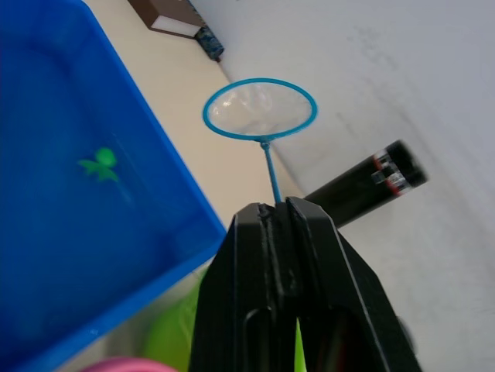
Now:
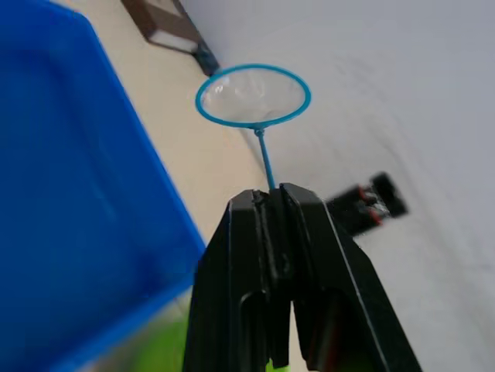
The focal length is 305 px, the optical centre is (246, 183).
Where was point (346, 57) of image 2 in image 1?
[354, 26]
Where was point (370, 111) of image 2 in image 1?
[382, 81]
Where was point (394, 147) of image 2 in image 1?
[410, 116]
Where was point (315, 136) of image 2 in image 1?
[327, 111]
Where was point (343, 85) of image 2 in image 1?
[353, 55]
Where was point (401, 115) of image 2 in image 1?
[416, 81]
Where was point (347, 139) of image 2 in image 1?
[361, 112]
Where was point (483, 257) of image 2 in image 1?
out of view
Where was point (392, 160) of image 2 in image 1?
[409, 130]
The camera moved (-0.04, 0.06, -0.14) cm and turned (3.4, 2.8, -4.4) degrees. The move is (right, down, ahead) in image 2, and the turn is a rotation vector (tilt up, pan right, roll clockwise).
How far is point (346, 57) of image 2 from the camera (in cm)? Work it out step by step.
In image 1: (354, 26)
Lens distortion: small
Corrected for the turn = (354, 26) rotated by (-3.4, -2.8, 4.4) degrees = (345, 58)
Shift in x = 345 - 346 = -1 px, too small to triangulate
Estimated depth ~ 58.8 cm
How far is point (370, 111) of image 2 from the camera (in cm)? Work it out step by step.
In image 1: (382, 81)
Lens distortion: small
Corrected for the turn = (382, 81) rotated by (-3.4, -2.8, 4.4) degrees = (369, 112)
Shift in x = 369 - 370 = -1 px, too small to triangulate
Estimated depth ~ 59.2 cm
